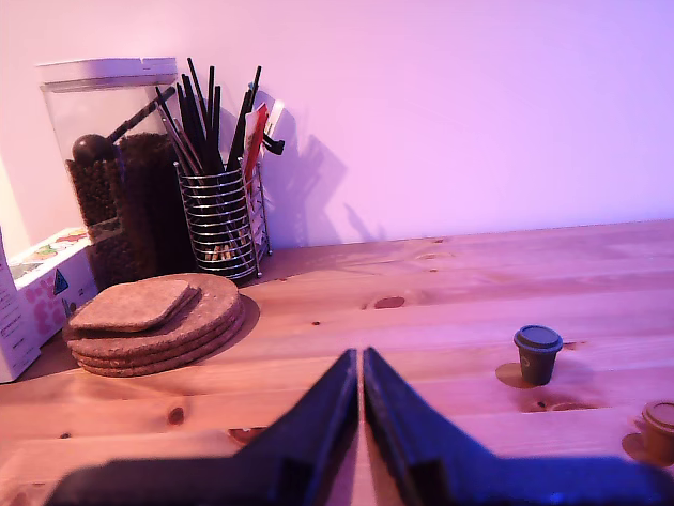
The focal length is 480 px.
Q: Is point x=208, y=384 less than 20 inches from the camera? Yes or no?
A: yes
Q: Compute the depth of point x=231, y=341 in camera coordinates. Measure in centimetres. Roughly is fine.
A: approx. 49 centimetres
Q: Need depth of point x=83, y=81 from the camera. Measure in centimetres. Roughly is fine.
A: approx. 48 centimetres
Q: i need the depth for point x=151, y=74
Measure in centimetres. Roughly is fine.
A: approx. 52 centimetres
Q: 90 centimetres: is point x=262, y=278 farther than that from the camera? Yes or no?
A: no
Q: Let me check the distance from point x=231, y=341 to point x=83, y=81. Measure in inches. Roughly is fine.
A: approx. 12 inches
